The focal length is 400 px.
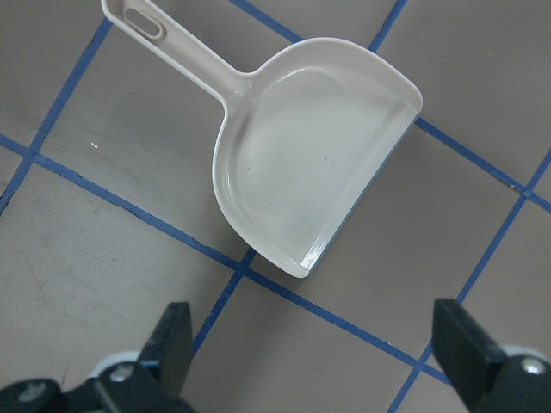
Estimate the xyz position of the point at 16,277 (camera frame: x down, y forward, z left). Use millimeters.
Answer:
(73, 405, 269)

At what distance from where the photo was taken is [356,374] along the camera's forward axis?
46.1 cm

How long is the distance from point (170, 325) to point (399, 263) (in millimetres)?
372

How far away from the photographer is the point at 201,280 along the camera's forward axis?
0.43 meters

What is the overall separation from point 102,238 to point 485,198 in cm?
42.0

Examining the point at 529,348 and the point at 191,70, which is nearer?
the point at 191,70

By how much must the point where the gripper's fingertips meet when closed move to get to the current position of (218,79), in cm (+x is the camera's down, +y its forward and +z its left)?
(-15.1, 20.0, 6.9)

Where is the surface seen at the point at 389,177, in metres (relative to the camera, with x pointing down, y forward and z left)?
(-0.031, 0.443, -0.118)

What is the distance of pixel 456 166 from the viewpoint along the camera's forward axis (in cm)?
45.1

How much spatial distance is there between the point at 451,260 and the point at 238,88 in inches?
11.95

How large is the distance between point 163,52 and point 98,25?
0.381 feet

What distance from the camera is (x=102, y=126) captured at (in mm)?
402

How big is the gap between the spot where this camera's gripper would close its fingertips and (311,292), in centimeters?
29.2

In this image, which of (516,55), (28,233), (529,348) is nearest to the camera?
(28,233)

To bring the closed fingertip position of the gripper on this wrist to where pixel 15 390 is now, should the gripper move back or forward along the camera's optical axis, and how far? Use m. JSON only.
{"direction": "back", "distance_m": 0.070}

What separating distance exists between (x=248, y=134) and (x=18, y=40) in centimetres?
23.7

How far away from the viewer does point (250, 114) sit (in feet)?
1.35

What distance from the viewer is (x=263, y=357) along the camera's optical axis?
17.53 inches

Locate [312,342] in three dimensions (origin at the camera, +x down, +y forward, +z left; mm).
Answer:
(154, 450, -33)

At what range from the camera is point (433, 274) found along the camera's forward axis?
460 mm

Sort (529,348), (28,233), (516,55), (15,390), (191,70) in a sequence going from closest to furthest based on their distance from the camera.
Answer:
(15,390)
(191,70)
(28,233)
(516,55)
(529,348)

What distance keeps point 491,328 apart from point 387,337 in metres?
0.13

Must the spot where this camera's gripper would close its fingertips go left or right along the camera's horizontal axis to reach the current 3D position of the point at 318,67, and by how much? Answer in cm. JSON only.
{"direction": "right", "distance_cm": 2.5}

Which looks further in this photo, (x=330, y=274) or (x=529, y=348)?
(x=529, y=348)

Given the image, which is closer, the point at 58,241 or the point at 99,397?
the point at 99,397

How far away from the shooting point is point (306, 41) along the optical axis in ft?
1.19

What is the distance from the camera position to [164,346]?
0.364ft
